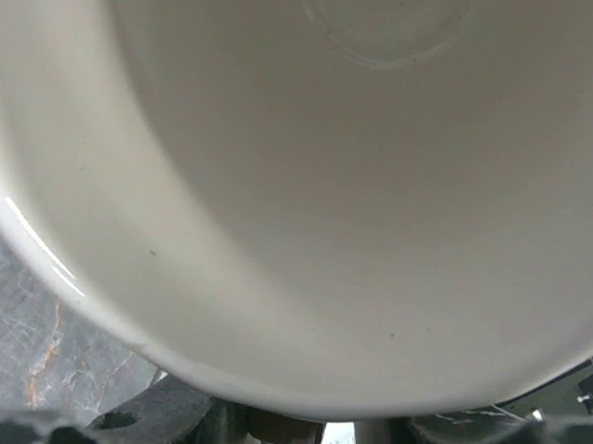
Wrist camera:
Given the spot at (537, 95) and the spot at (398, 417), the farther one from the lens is the spot at (537, 95).
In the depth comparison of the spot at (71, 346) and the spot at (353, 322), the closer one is the spot at (353, 322).
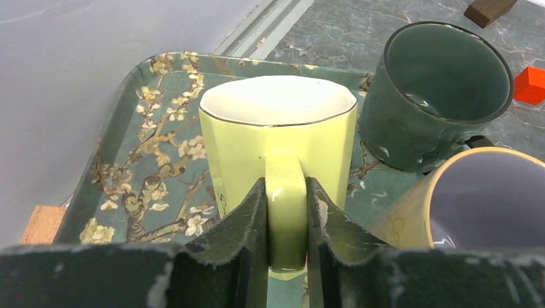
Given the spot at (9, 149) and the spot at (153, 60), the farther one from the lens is the spot at (153, 60).
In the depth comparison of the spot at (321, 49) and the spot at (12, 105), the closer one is the spot at (12, 105).
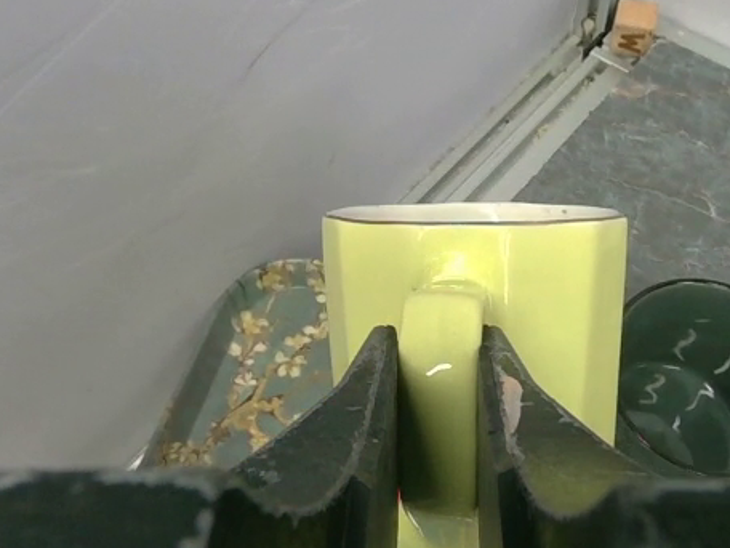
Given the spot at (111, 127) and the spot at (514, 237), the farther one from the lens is the spot at (111, 127).
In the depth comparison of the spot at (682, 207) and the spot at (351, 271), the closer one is the spot at (351, 271).
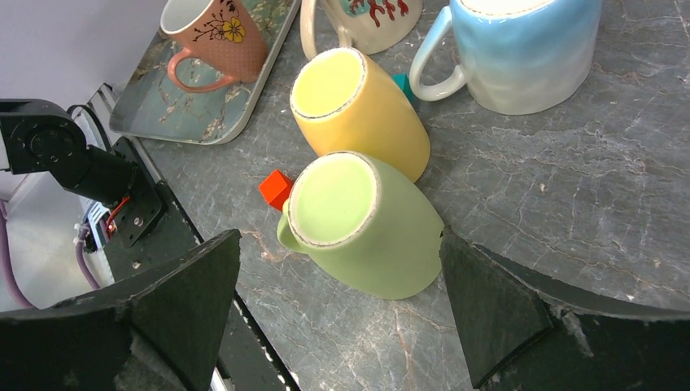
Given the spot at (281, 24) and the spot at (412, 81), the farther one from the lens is the spot at (281, 24).
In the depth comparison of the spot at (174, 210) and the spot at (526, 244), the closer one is the spot at (526, 244).
